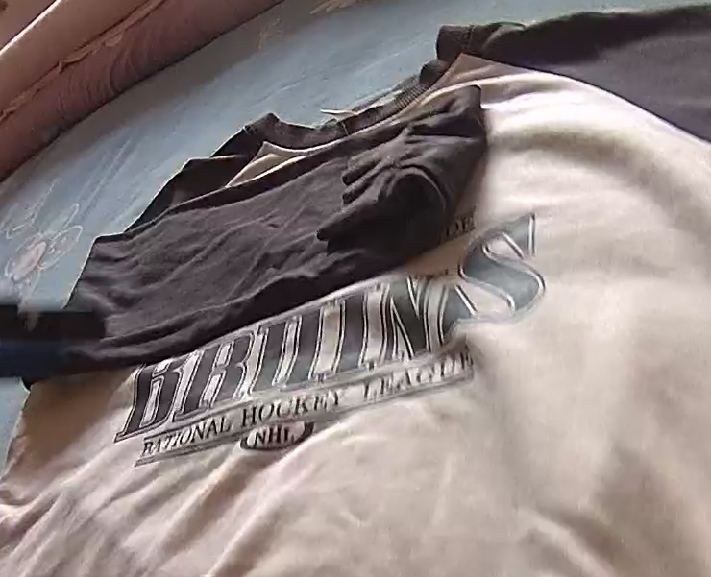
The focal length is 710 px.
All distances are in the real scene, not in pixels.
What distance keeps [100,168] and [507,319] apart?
674mm

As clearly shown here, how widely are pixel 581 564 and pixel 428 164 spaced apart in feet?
0.739

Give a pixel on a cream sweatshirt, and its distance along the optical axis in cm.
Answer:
[493,494], 21.6 cm

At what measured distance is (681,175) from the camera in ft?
0.854

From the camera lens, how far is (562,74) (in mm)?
389

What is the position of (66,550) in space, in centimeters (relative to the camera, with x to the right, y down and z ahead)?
(-14.9, 12.3, 32.1)

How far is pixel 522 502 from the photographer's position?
0.204 metres

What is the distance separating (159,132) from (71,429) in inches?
17.57

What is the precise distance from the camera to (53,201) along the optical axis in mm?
845

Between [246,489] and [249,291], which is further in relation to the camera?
[249,291]

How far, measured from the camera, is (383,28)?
2.038 feet

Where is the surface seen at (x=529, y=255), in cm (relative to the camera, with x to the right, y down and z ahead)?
(7.1, -1.4, 28.9)

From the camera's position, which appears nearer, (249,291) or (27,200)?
(249,291)

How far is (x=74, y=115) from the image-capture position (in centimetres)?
115.3

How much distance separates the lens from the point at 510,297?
0.905 ft

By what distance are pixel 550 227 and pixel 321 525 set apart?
0.154 meters

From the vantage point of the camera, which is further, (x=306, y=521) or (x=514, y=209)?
(x=514, y=209)

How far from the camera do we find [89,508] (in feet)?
1.084
